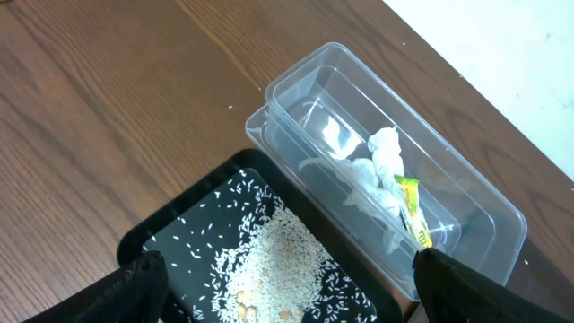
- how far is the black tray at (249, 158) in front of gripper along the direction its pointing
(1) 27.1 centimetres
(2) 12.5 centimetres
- (1)
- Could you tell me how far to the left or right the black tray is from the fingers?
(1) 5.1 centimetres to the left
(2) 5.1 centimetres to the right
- (1)
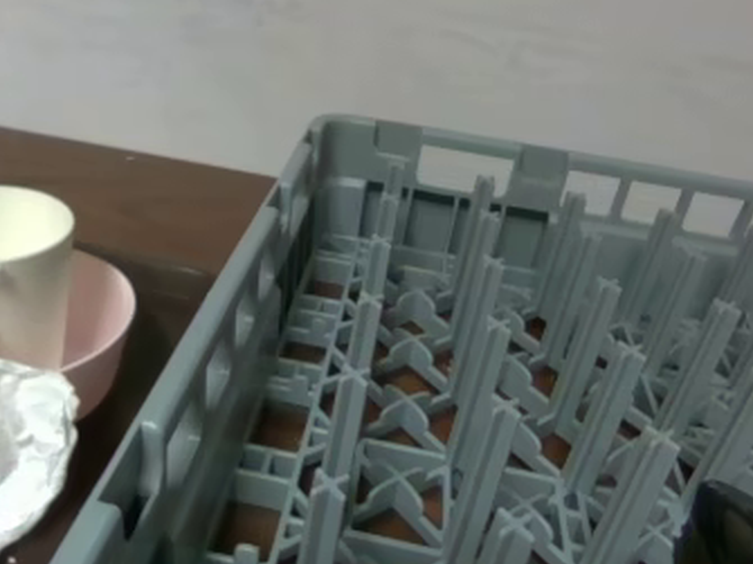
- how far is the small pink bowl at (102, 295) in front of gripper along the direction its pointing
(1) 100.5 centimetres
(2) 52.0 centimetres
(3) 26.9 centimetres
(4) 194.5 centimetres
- (3)
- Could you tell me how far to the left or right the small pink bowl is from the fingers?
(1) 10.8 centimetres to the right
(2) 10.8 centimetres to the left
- (2)
